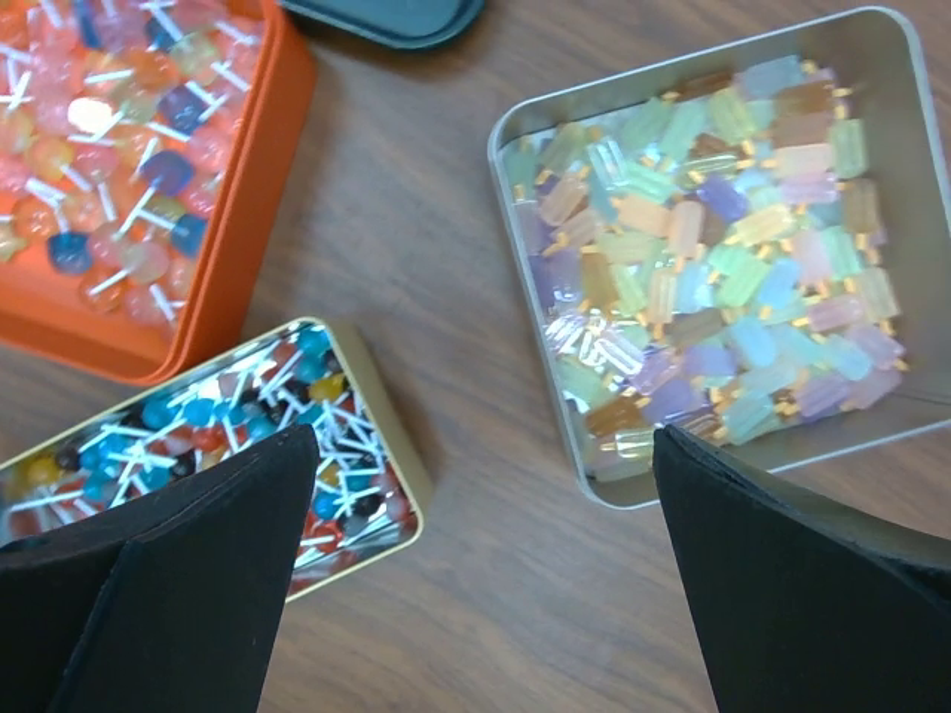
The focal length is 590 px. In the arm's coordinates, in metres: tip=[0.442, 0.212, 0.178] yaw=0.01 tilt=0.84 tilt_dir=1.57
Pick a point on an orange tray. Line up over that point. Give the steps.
Orange tray: pixel (45, 323)
Going straight down, the gripper lands at: (483, 388)
Offset right in the picture ≈ -0.234 m
Offset up in the picture ≈ 0.036 m
Picture right, in the arm's axes = (cos(yaw), sin(yaw)) = (cos(0.01), sin(0.01)) = (1.000, 0.010)
Picture up, in the arm's axes = (-sin(yaw), cos(yaw)) = (-0.010, 1.000)
Move = offset right · picture right + offset up · picture up = -0.234 · (1.000, 0.010) + 0.036 · (-0.010, 1.000) = (-0.234, 0.034) m
Target = tip + move = (0.442, 0.212) + (-0.234, 0.034) = (0.208, 0.246) m
Length of the move = √((-0.234)² + 0.034²) = 0.236 m
Already lined up (within 0.02 m)? 0.236 ≥ 0.02, so no
